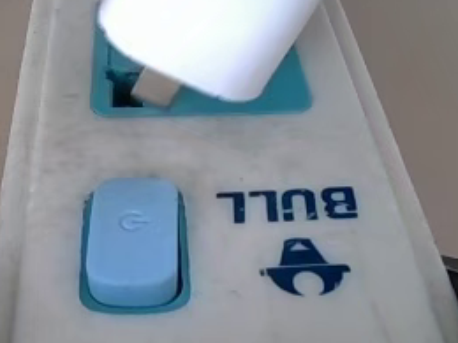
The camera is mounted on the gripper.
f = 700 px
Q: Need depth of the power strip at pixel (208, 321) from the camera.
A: 0.078 m, roughly.
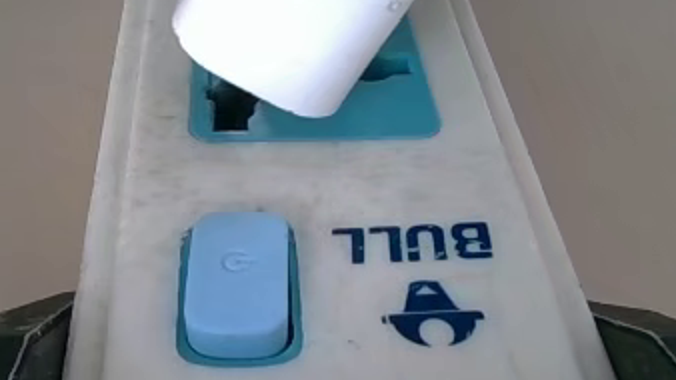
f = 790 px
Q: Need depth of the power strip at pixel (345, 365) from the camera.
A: 0.078 m, roughly.
